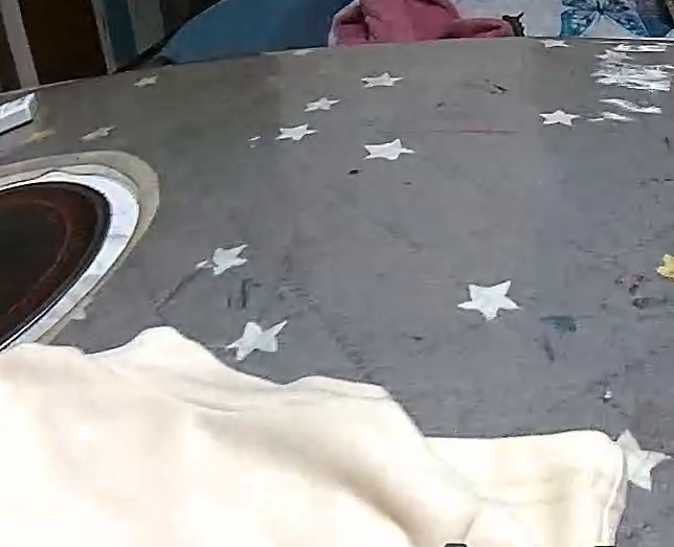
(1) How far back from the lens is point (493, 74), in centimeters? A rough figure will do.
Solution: 50 centimeters
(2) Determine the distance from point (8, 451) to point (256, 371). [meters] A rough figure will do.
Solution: 0.09 meters
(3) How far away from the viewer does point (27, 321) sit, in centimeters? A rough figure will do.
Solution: 35 centimeters
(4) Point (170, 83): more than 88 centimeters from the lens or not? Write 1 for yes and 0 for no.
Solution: 0
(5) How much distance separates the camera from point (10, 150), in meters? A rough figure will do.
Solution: 0.58 meters
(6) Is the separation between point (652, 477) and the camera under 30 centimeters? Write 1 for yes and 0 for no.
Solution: 1
